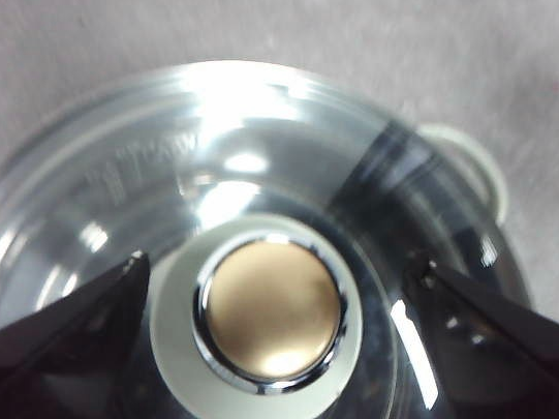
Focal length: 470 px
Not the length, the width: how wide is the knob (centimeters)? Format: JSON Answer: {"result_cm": 3.9}
